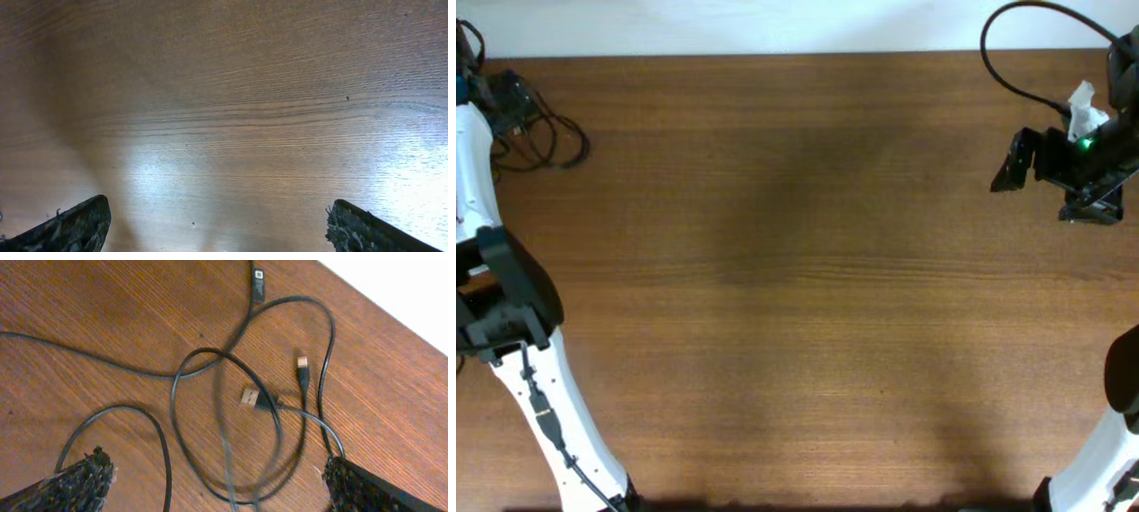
<question>Tell me the distance between the camera and the USB plug seen at (250, 397). [centimetres] Tell me briefly.</question>
<answer>About 20.4 cm.</answer>
<question>Aligning with the black connector seen at (259, 286). Lateral correction? Vertical correction, in centimetres? Tell me briefly.</question>
<answer>Just 3.4 cm to the right and 6.3 cm up.</answer>
<question>Give the horizontal offset in the image from the fingertips to the USB plug seen at (250, 397). [centimetres] Reply in plain English.</question>
<answer>For the USB plug seen at (250, 397): 2.4 cm to the right.</answer>
<question>How far ahead of the fingertips, along the approach axis, is the black connector seen at (259, 286), in centimetres? Tell me briefly.</question>
<answer>The black connector seen at (259, 286) is 17.1 cm ahead.</answer>
